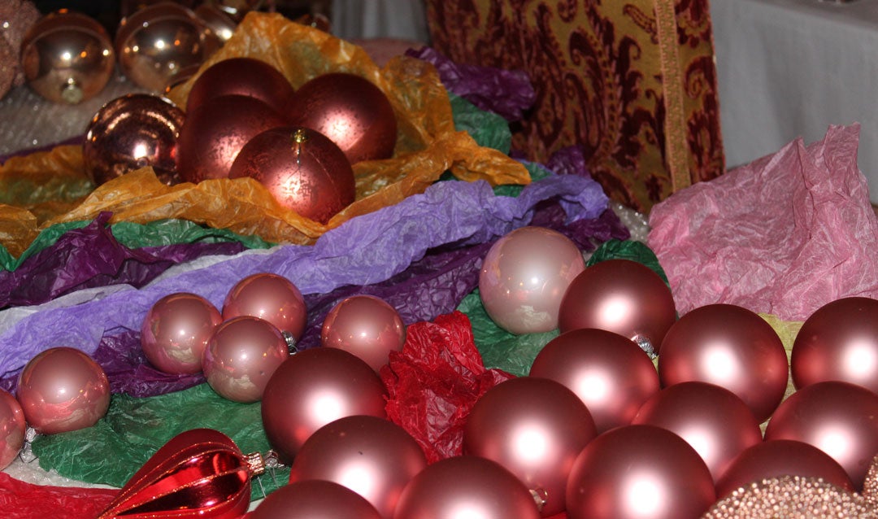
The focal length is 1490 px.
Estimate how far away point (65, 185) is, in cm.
137.1
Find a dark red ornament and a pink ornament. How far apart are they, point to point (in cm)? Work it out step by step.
Dark red ornament: pixel (298, 170), depth ≈ 120.0 cm
Pink ornament: pixel (600, 373), depth ≈ 94.3 cm
Offset in the image plane ≈ 25.9 cm
Depth offset = 120.0 − 94.3 = 25.7 cm
Distance = √(offset in the image plane² + depth offset²) = √(25.9² + 25.7²) = 36.5 cm
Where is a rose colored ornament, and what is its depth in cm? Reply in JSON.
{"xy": [781, 464], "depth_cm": 83.7}
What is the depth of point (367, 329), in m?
1.06
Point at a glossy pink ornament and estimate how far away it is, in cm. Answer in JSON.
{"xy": [530, 433], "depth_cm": 88.6}
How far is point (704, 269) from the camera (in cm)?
113.3
